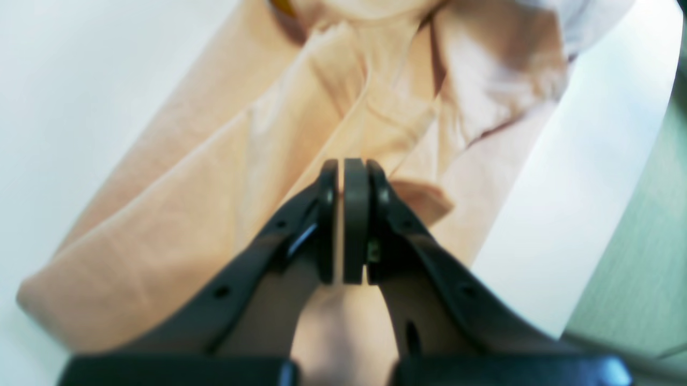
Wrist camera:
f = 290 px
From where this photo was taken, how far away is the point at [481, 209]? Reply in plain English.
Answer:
Seen from the camera, the point at [481, 209] lies at a depth of 17.2 centimetres.
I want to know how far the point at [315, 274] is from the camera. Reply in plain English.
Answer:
The point at [315, 274] lies at roughly 10.1 centimetres from the camera.
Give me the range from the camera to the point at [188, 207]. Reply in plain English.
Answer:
In this image, the depth of the point at [188, 207] is roughly 15.0 centimetres.
